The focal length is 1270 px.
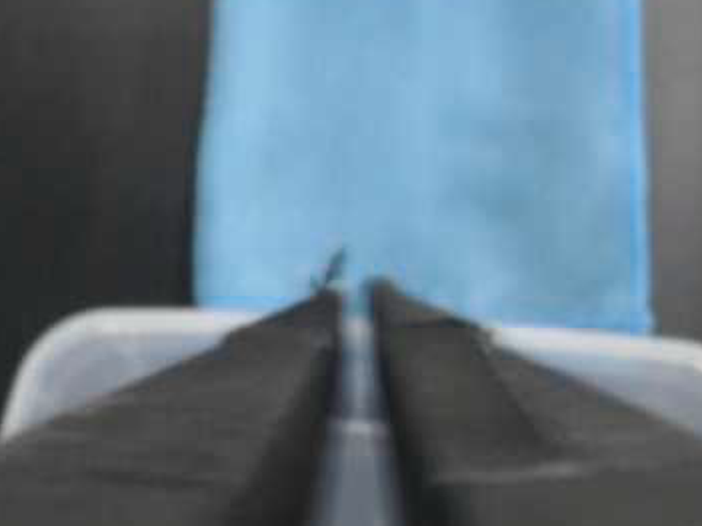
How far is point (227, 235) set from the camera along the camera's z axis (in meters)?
0.439

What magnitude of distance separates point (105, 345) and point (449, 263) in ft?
0.415

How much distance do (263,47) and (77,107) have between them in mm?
70

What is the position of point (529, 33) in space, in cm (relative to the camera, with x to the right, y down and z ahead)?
(6.4, -8.3, 45.7)

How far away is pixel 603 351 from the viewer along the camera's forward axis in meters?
0.361

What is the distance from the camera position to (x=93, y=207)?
0.450 metres

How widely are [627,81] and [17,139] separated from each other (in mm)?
219

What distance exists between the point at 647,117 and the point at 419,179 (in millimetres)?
88

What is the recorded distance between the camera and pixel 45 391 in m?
0.357

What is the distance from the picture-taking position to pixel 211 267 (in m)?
0.436

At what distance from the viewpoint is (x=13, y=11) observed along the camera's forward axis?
1.554ft

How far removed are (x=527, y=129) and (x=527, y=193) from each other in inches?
0.95

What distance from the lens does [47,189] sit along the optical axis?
0.453 m

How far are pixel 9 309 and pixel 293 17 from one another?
0.144m

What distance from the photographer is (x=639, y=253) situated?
436 millimetres

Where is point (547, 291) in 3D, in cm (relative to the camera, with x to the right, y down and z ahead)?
(6.6, 0.9, 42.9)

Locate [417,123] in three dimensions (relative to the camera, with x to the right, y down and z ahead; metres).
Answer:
(0.023, -0.049, 0.447)

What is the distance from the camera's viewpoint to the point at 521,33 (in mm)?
457
